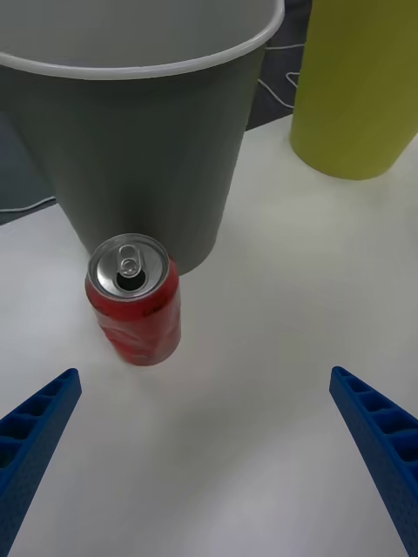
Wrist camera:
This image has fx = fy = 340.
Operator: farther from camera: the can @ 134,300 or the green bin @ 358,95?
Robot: green bin
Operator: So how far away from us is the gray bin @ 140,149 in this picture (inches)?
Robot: 8.2
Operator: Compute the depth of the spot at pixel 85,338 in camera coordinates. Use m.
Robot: 0.327
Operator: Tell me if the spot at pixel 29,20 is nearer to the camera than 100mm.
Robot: nope
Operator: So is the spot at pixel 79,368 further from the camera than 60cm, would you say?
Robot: nope
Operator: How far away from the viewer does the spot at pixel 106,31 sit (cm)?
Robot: 30.9
